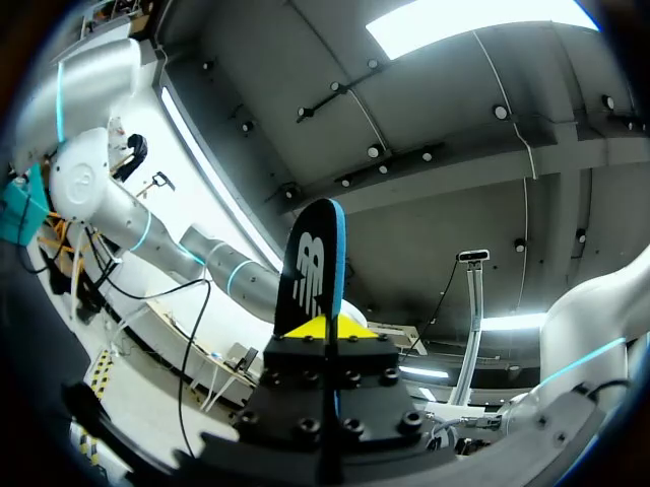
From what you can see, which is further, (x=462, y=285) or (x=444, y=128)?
(x=462, y=285)

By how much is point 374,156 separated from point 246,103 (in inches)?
81.31

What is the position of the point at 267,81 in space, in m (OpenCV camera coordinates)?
(-0.801, -2.044, 2.141)

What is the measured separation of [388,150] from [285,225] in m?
1.994

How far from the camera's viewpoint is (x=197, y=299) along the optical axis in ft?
8.079

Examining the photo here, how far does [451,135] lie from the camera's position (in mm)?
1639

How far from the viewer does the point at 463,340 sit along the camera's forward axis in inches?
123.59

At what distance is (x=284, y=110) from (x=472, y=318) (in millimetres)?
2825

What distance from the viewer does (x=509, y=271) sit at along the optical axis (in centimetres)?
203.2

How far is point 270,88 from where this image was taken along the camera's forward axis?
220.4cm

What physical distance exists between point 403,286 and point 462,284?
3.243 feet

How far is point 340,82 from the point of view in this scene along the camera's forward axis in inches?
71.00

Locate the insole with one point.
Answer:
(316, 269)

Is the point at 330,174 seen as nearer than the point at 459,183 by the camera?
No

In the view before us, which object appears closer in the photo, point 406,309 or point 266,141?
point 266,141

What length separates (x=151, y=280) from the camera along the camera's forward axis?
6.627 ft

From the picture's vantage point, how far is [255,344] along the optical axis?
300.6cm

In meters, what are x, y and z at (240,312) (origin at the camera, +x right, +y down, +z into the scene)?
(-1.353, 1.123, 2.916)
